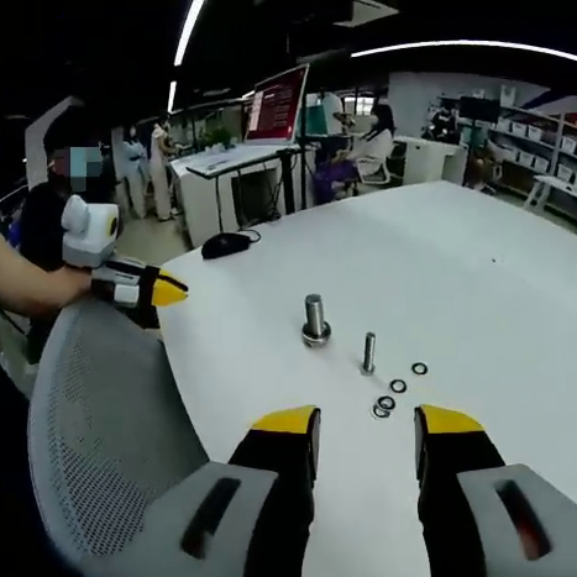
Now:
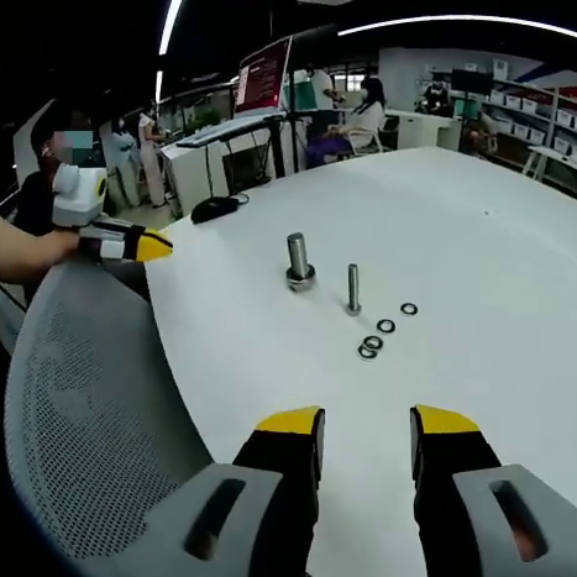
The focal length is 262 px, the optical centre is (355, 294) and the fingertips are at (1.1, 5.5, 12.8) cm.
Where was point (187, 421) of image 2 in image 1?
[204, 458]
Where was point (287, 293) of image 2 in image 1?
[302, 349]
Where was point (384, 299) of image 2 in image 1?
[396, 357]
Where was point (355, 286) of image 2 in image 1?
[371, 352]
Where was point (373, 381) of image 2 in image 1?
[386, 437]
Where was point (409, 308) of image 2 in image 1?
[420, 368]
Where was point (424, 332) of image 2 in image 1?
[433, 390]
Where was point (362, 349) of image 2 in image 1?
[376, 408]
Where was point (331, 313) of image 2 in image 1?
[346, 372]
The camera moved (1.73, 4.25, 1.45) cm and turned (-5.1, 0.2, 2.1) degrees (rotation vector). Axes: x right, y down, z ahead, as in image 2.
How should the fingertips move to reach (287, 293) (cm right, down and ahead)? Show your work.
Same point in image 1: (302, 349)
Lens distortion: small
Corrected for the turn = (302, 349) rotated by (5.1, -0.2, -2.1) degrees = (303, 327)
Parallax in y = 327 - 293 = 34 px
Pixels from centre = 327 - 294 = 33 px
Depth = (focal length * move down - pixels from centre * move ahead) / parallax = (262 * 4.25 - 33 * 1.45) / 34 = (1113.5 - 47.85) / 34 = 1065.65 / 34 = 31.3 cm
Right of the camera: about -8.3 cm
Down from the camera: about -0.1 cm
From the fingertips = (right, down, depth) - fingertips = (-8.3, -0.1, 31.3) - (1.1, 5.5, 12.8) = (-9.4, -5.6, 18.5) cm
If I closed now, would that point be between the fingertips? no
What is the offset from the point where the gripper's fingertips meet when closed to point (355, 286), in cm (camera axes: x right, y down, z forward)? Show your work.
Same point in image 1: (371, 352)
Lens distortion: small
Corrected for the turn = (371, 352) rotated by (5.1, -0.2, -2.1) degrees = (372, 327)
Parallax in y = 327 - 286 = 41 px
Pixels from centre = 327 - 294 = 33 px
Depth = (focal length * move down - pixels from centre * move ahead) / parallax = (262 * 4.25 - 33 * 1.45) / 41 = (1113.5 - 47.85) / 41 = 1065.65 / 41 = 26.0 cm
Right of the camera = (x - centre x) * depth / focal length = (355 - 355) * 26.0 / 262 = 0.0 cm
Down from the camera = (y - centre y) * depth / focal length = (286 - 294) * 26.0 / 262 = -0.8 cm
From the fingertips = (right, down, depth) - fingertips = (0.0, -0.8, 26.0) - (1.1, 5.5, 12.8) = (-1.1, -6.3, 13.2) cm
If I closed now, would that point be between the fingertips? no
